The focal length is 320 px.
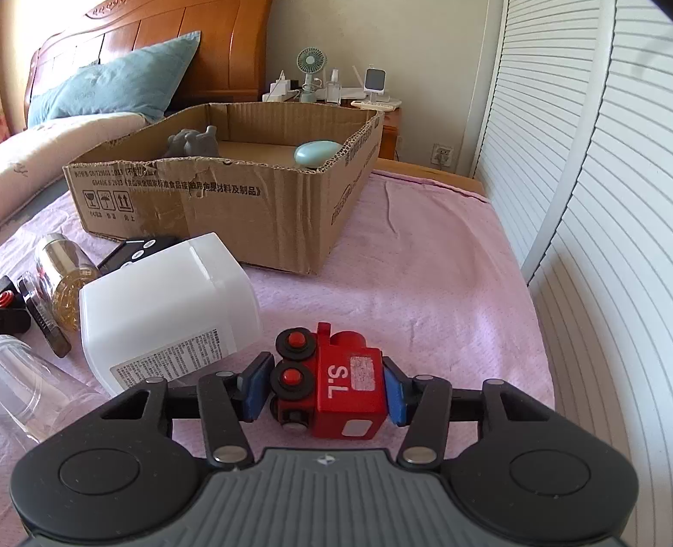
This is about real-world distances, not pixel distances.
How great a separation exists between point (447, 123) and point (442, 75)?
20.2cm

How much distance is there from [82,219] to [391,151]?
81.2 centimetres

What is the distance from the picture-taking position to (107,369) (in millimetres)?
104

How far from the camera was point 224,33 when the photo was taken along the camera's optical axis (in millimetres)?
870

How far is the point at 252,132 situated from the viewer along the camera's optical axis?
1.323 feet

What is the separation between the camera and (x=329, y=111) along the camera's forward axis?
0.366m

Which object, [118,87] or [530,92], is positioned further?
[118,87]

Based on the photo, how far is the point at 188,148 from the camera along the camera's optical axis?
11.53 inches

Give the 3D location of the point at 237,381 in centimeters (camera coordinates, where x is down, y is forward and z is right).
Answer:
(3.4, 9.5, -3.1)

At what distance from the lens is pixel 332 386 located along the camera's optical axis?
0.114 m

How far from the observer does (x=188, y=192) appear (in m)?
0.191

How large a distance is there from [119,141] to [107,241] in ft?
0.379

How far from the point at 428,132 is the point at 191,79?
0.955 meters

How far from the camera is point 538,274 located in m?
0.510

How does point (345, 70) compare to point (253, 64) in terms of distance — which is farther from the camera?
point (345, 70)

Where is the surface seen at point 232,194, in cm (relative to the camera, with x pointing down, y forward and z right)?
(-4.8, 18.5, -6.3)

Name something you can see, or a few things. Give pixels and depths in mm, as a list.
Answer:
- red toy train (348,386): 114 mm
- white plastic container (168,320): 120 mm
- grey toy (193,142): 291 mm

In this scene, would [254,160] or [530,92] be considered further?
[530,92]
